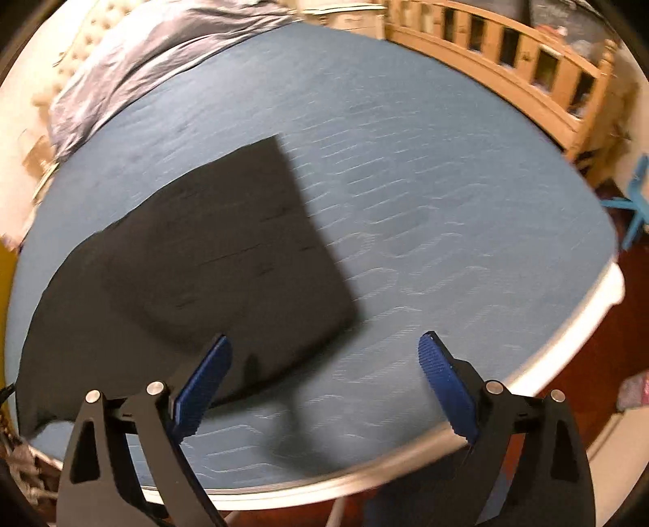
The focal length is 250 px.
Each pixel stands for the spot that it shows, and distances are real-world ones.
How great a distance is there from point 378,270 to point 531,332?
0.13 m

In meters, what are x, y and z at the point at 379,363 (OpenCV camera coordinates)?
(0.032, 0.058, 0.144)

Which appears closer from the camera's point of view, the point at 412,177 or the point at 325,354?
the point at 325,354

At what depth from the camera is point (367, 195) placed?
20.1cm

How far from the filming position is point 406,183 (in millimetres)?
202

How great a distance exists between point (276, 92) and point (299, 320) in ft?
1.23

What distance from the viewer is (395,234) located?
0.594ft

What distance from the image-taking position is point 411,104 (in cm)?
26.1

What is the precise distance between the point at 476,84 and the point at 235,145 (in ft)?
1.35

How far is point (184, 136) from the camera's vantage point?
0.33m

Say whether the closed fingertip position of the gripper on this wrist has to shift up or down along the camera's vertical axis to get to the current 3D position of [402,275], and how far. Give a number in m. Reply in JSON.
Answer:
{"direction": "up", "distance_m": 0.032}

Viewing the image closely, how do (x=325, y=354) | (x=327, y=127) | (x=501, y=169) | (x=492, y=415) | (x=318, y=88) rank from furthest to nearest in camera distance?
1. (x=318, y=88)
2. (x=327, y=127)
3. (x=501, y=169)
4. (x=325, y=354)
5. (x=492, y=415)

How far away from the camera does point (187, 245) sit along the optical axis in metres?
0.20

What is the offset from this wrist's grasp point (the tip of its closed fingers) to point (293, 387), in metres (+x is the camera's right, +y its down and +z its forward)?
(-0.022, 0.039, 0.017)

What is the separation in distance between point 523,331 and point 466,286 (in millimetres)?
57

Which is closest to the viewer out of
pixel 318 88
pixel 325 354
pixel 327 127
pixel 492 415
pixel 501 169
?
pixel 492 415

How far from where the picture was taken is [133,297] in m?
0.19

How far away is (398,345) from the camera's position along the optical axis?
0.15m

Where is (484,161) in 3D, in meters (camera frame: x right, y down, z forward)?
(0.164, -0.112, 0.204)

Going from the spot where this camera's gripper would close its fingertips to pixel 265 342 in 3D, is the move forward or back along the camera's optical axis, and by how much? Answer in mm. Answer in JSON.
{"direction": "forward", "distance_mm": 24}

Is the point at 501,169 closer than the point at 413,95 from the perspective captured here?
Yes

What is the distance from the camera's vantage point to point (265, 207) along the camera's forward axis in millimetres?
203

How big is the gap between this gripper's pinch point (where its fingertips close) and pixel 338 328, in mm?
27

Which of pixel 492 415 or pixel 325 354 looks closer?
pixel 492 415

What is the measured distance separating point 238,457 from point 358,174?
247 millimetres

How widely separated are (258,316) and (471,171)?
0.748 feet

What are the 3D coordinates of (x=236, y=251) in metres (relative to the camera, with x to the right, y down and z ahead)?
(-0.070, -0.014, 0.187)
